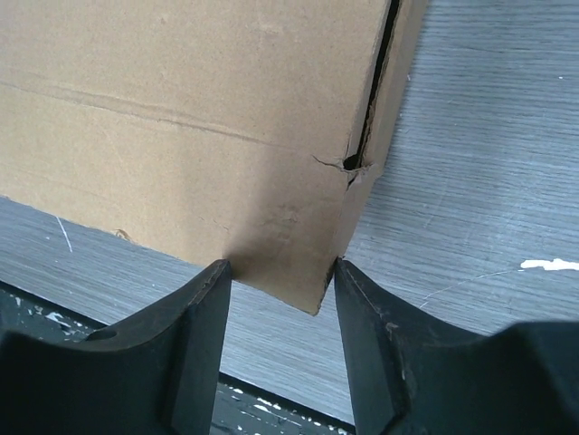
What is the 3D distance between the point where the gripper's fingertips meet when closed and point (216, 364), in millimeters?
47

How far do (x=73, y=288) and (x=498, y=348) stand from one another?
375 mm

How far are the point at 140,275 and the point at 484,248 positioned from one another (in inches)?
10.16

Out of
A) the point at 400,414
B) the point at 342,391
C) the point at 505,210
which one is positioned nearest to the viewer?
the point at 400,414

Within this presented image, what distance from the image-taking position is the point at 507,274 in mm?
199

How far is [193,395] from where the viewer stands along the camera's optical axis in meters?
0.09

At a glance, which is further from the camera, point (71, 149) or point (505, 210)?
point (505, 210)

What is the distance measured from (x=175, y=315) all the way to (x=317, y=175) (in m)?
0.07

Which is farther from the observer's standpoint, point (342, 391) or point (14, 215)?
point (14, 215)

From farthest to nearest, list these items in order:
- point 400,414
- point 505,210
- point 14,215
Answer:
point 14,215 > point 505,210 > point 400,414

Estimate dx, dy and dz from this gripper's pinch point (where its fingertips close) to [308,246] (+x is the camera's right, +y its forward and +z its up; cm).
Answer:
(1.1, -1.3, 0.8)

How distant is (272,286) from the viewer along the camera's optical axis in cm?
14.7

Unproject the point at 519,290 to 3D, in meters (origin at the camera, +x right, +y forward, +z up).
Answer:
(0.133, 0.199, -0.039)

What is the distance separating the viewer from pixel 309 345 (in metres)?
0.26

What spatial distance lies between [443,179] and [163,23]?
160mm

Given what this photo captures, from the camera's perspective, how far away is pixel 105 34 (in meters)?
0.15

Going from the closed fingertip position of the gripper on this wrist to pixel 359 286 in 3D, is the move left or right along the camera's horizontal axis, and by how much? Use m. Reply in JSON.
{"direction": "right", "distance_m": 0.025}

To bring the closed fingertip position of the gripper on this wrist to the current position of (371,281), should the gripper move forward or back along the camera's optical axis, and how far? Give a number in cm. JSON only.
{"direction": "back", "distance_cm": 3.6}

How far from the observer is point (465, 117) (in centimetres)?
18.9

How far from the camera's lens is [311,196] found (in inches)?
5.10

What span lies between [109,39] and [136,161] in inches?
2.04

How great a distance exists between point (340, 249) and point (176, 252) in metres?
0.07

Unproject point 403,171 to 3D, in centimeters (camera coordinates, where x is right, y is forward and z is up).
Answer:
(6.9, 20.7, 2.9)

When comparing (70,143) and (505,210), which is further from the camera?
(505,210)

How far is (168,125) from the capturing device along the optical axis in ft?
0.47

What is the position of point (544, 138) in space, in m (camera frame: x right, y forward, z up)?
(0.132, 0.179, 0.042)

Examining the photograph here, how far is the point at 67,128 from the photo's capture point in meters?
0.16
